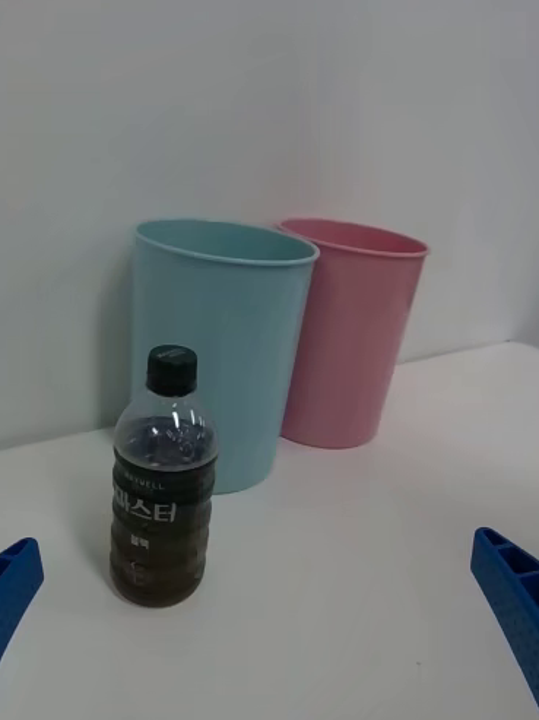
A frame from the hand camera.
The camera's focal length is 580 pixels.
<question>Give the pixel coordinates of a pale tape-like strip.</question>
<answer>I can't answer that: there isn't a pale tape-like strip in the photo.</answer>
<question>Does the camera see the bottle from a shorter distance than the surface at x=377, y=310?</question>
<answer>Yes.</answer>
